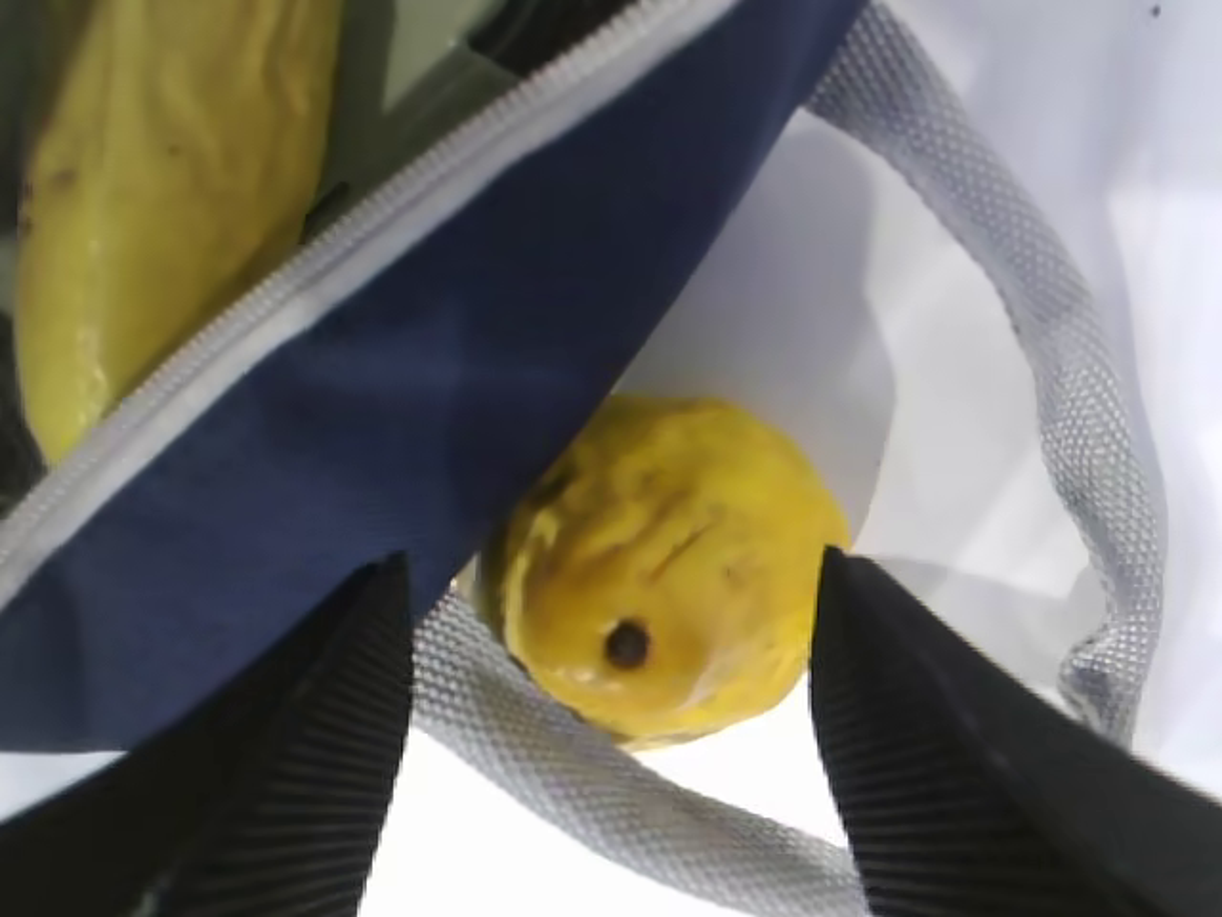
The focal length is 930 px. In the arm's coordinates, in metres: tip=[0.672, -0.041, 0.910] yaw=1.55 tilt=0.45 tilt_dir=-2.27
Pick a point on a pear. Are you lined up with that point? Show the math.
Pear: at (671, 554)
Where the gripper would land: (645, 581)
Offset right in the picture ~ 0.002 m
Offset up in the picture ~ 0.003 m
Picture right, in the arm's axes = (cos(yaw), sin(yaw)) = (cos(1.55), sin(1.55)) = (0.021, 1.000)
Picture up, in the arm's axes = (-sin(yaw), cos(yaw)) = (-1.000, 0.021)
Move = offset right * picture right + offset up * picture up = 0.002 * (0.021, 1.000) + 0.003 * (-1.000, 0.021) = (-0.003, 0.002) m
Target = tip + move = (0.672, -0.041) + (-0.003, 0.002) = (0.669, -0.039) m
Length of the move = sqrt((-0.003)**2 + 0.002**2) = 0.004 m
Lined up (within 0.02 m)? 0.004 < 0.02, so yes
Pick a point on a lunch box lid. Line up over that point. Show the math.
Lunch box lid: at (411, 69)
Where the gripper would land: (645, 581)
Offset right in the picture ~ -0.049 m
Offset up in the picture ~ 0.079 m
Picture right, in the arm's axes = (cos(yaw), sin(yaw)) = (cos(1.55), sin(1.55)) = (0.021, 1.000)
Picture up, in the arm's axes = (-sin(yaw), cos(yaw)) = (-1.000, 0.021)
Move = offset right * picture right + offset up * picture up = -0.049 * (0.021, 1.000) + 0.079 * (-1.000, 0.021) = (-0.080, -0.047) m
Target = tip + move = (0.672, -0.041) + (-0.080, -0.047) = (0.592, -0.088) m
Length of the move = sqrt((-0.080)**2 + (-0.047)**2) = 0.093 m
Already lined up (within 0.02 m)? 0.093 >= 0.02, so no
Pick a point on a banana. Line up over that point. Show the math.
Banana: at (153, 211)
Where the gripper would land: (645, 581)
Offset right in the picture ~ -0.066 m
Offset up in the picture ~ 0.053 m
Picture right, in the arm's axes = (cos(yaw), sin(yaw)) = (cos(1.55), sin(1.55)) = (0.021, 1.000)
Picture up, in the arm's axes = (-sin(yaw), cos(yaw)) = (-1.000, 0.021)
Move = offset right * picture right + offset up * picture up = -0.066 * (0.021, 1.000) + 0.053 * (-1.000, 0.021) = (-0.054, -0.065) m
Target = tip + move = (0.672, -0.041) + (-0.054, -0.065) = (0.618, -0.106) m
Length of the move = sqrt((-0.054)**2 + (-0.065)**2) = 0.085 m
Already lined up (within 0.02 m)? 0.085 >= 0.02, so no
